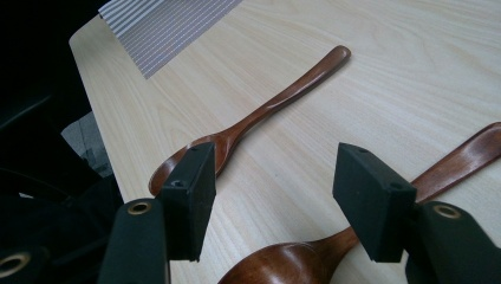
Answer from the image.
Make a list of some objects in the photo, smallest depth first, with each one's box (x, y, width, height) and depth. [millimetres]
1. brown wooden spoon: [220, 122, 281, 162]; 131 mm
2. brown wooden spoon: [149, 46, 202, 149]; 192 mm
3. gray striped placemat: [99, 0, 143, 78]; 359 mm

